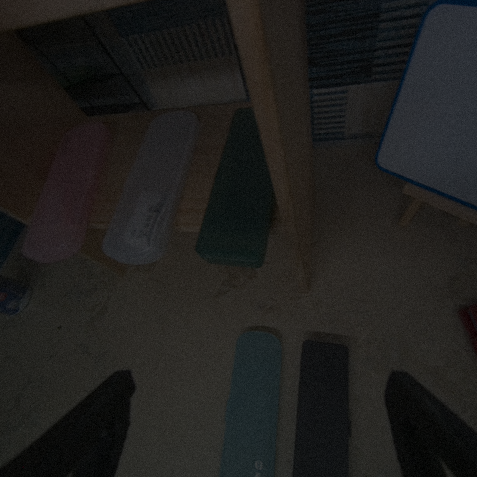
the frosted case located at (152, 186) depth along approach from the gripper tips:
26.7 centimeters
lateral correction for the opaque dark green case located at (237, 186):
left
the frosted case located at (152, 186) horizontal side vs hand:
left
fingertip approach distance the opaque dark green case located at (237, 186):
23.4 centimeters
